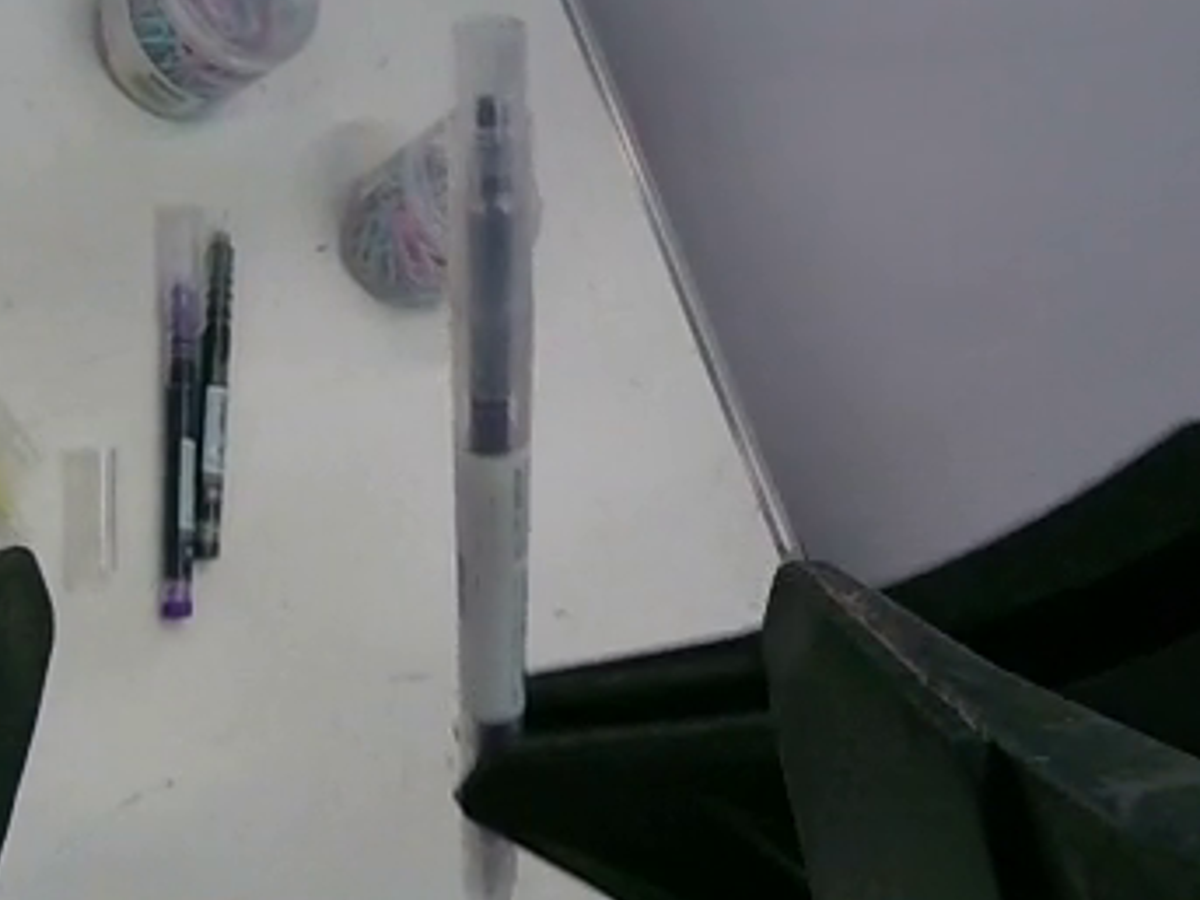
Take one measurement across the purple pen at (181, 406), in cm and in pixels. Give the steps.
Actual size: about 14.1 cm
Edges: (181, 208), (181, 618)
Size in pixels = 618 - 208 = 410 px
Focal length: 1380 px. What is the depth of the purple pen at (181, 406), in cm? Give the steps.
Distance from the camera = focal length * actual size / size in pixels = 1380 * 14.1 / 410 = 47.5 cm
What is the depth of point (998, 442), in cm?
63.6
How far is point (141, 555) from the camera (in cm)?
44.3
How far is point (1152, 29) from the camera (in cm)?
53.6
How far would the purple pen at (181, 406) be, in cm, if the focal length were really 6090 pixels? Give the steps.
Distance from the camera = focal length * actual size / size in pixels = 6090 * 14.1 / 410 = 209.4 cm
